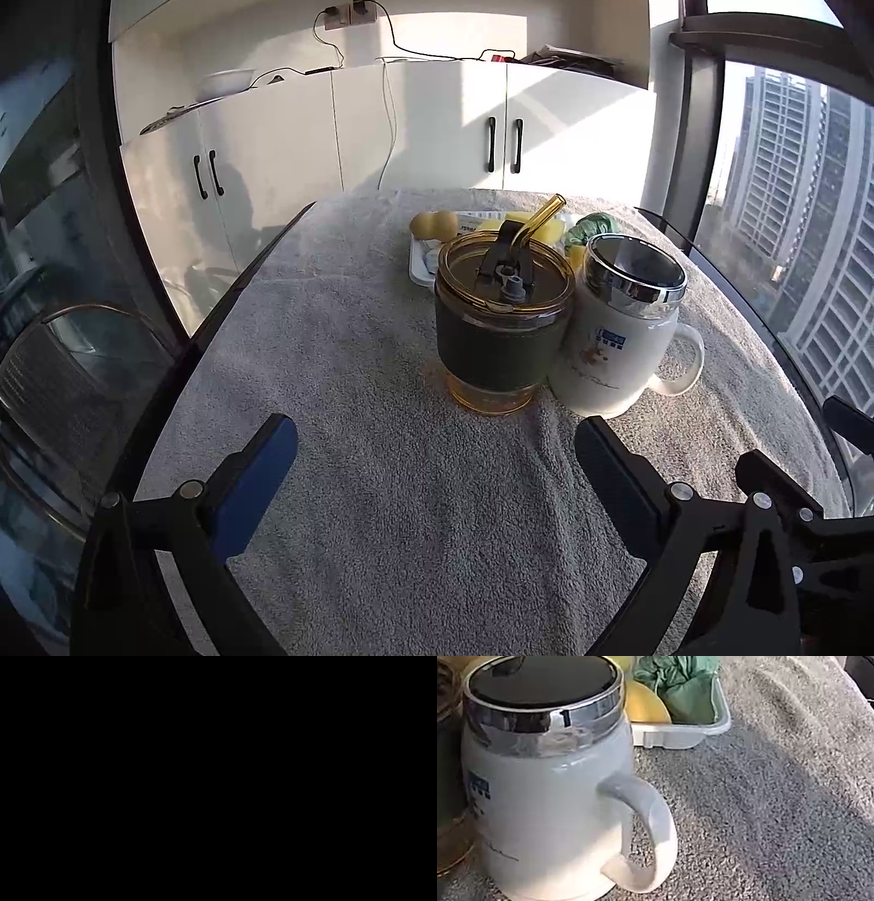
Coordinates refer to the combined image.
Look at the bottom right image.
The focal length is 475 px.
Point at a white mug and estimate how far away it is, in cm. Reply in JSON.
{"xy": [556, 785], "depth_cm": 20.2}
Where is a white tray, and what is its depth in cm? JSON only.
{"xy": [685, 735], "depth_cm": 35.0}
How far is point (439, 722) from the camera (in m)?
0.212
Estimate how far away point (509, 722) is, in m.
0.188
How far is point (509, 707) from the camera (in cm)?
18.5
